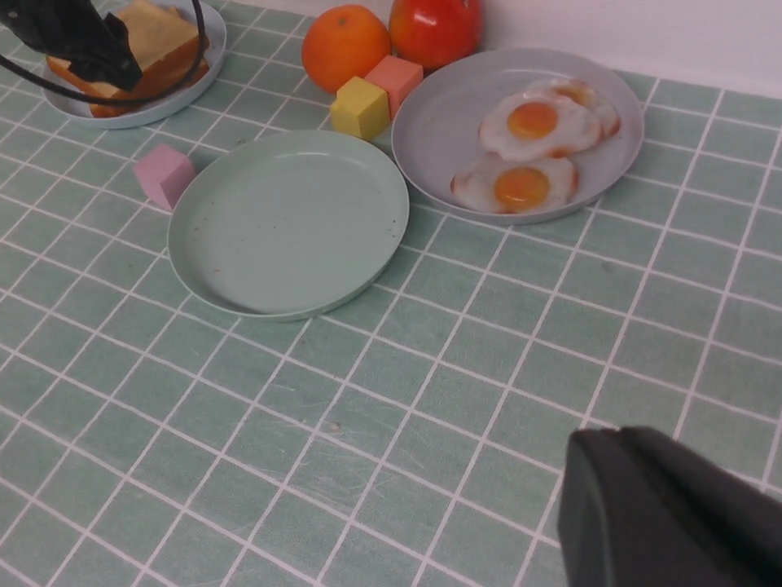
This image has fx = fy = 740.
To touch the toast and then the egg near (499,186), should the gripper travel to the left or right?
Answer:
right
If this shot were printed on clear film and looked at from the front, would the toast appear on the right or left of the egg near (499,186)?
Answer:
left
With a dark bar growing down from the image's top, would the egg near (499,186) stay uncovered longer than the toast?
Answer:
yes
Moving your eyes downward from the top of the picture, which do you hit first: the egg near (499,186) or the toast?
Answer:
the toast
